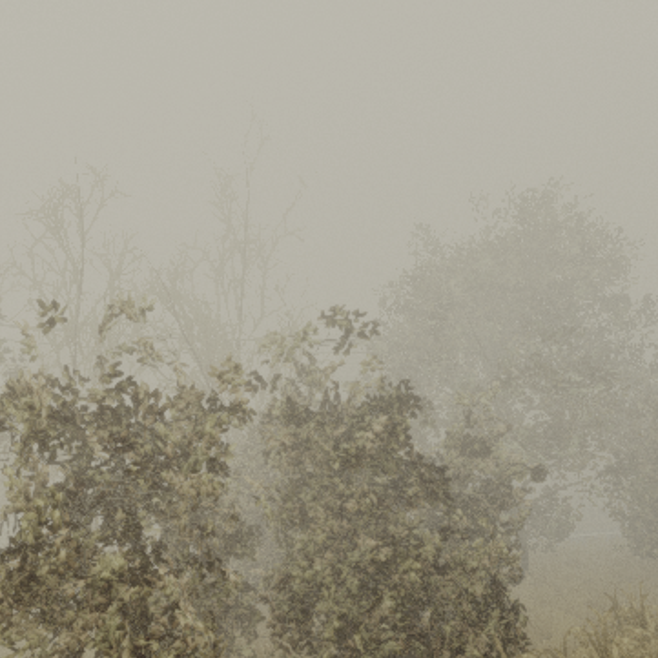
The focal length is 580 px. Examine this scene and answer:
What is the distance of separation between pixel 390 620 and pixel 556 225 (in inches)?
679

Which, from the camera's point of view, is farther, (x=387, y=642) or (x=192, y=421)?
(x=387, y=642)

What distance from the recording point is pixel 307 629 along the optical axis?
8.92 meters

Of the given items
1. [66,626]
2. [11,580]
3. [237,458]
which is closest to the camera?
[11,580]

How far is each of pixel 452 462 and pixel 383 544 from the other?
414 cm

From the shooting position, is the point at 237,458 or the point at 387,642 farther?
the point at 237,458

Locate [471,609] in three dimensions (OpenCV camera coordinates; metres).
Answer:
(2.06, 4.19, 8.74)

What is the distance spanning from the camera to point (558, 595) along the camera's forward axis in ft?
61.4

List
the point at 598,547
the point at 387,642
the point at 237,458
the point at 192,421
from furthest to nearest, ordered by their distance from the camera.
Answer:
the point at 598,547 → the point at 237,458 → the point at 387,642 → the point at 192,421

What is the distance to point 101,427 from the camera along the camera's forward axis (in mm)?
6447

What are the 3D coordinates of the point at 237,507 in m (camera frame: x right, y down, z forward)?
(-1.83, 3.55, 11.18)

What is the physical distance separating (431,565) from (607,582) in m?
13.7

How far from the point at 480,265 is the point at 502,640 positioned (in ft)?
48.2

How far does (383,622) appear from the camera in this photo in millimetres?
10027

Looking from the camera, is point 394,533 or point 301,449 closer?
point 394,533

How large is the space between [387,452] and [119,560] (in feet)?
13.8

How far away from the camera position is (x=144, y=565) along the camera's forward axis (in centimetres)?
630

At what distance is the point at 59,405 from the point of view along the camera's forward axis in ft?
21.4

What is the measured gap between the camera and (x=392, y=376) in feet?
71.4

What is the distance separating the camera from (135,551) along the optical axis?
6.23 metres

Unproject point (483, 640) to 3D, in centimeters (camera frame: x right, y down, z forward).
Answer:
(221, 458, 860)

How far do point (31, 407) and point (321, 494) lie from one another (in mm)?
5707
